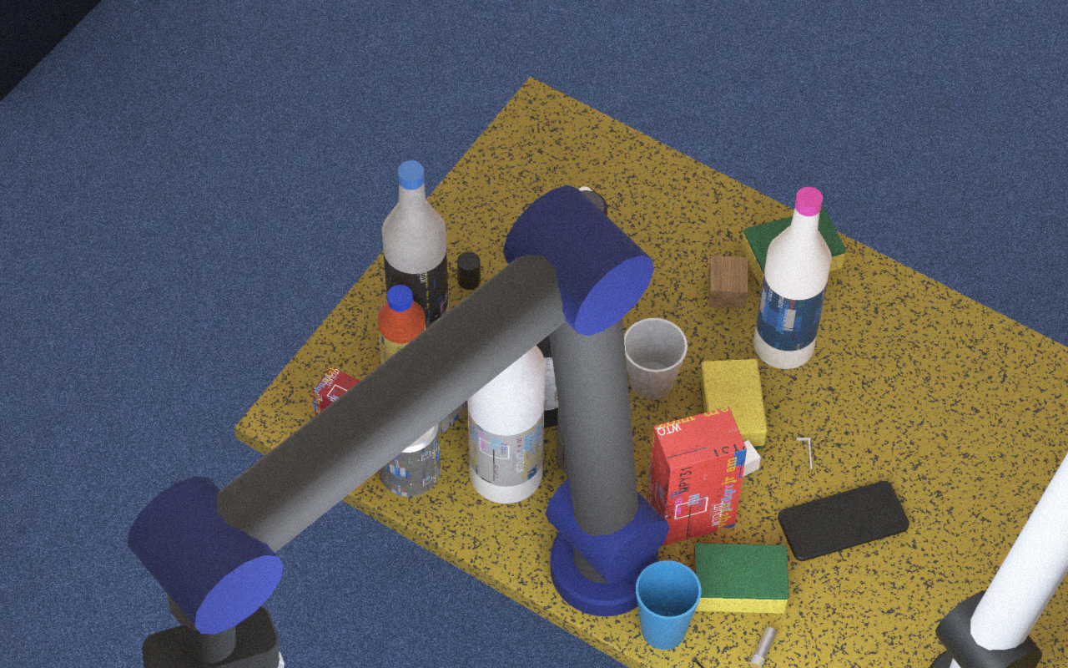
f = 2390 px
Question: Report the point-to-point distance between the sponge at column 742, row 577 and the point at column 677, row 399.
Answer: Around 0.28 metres.

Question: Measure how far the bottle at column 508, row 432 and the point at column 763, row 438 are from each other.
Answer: Around 0.34 metres.

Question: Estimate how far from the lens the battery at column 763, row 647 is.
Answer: Around 2.74 metres.

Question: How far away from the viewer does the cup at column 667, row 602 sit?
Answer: Around 2.76 metres.

